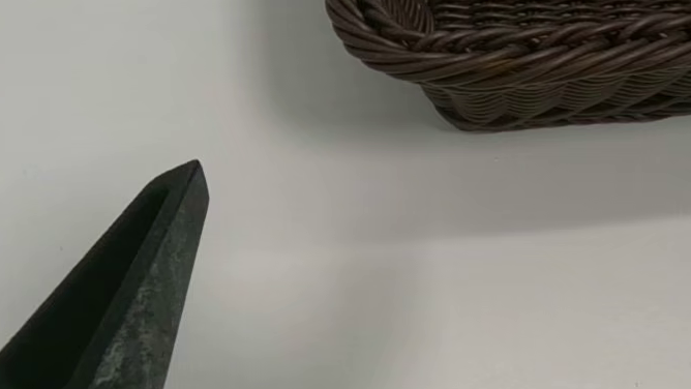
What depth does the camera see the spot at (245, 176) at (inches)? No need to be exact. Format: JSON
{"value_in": 12}
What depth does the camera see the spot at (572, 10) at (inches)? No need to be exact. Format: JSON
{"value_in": 12}
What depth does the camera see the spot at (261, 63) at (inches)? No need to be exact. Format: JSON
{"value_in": 13}
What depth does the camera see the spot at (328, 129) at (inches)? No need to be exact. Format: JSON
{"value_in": 12}
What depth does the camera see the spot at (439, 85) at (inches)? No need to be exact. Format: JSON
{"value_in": 8}
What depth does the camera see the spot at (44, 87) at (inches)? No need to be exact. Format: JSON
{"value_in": 14}
